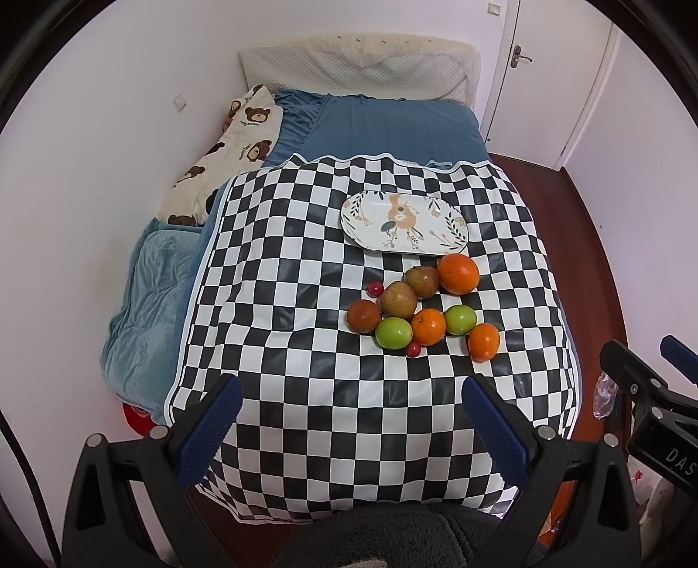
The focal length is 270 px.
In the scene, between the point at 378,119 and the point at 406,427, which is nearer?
the point at 406,427

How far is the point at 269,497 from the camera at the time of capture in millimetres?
388

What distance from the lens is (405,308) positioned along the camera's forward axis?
1.633 feet

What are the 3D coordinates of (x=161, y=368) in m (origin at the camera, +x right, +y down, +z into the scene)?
(-0.693, 0.265, 0.771)

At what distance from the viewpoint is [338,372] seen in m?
0.475

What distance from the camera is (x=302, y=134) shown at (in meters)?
1.253

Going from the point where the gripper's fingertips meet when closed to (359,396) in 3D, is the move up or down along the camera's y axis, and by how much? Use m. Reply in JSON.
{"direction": "down", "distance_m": 0.143}

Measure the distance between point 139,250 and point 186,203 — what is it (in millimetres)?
288

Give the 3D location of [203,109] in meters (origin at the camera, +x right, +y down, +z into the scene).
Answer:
(-0.811, -1.022, 1.033)

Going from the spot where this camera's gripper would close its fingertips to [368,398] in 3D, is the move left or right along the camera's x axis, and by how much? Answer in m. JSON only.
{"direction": "right", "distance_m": 0.031}

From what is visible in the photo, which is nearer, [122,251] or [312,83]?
[122,251]

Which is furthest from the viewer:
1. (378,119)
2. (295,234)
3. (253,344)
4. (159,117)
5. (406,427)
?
(378,119)

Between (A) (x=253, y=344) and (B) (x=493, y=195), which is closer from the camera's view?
(A) (x=253, y=344)

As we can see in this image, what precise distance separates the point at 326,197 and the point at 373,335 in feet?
1.066

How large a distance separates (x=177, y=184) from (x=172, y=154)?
0.545 feet

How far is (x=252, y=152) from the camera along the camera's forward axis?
1.158 metres

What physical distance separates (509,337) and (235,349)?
55.5cm

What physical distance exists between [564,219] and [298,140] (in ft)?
6.533

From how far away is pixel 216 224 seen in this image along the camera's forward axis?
624 millimetres

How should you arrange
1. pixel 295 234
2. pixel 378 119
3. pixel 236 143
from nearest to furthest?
pixel 295 234 < pixel 236 143 < pixel 378 119

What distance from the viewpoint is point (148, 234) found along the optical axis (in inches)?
35.09

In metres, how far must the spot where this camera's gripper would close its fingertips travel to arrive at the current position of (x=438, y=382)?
0.377

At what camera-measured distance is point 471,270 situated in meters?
0.505

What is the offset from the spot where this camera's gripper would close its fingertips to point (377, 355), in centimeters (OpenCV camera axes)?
(4.9, 7.5, 35.9)

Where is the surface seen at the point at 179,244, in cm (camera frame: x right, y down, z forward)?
(-65.9, -19.6, 85.7)

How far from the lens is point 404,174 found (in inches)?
24.12

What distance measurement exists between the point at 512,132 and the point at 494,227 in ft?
6.038
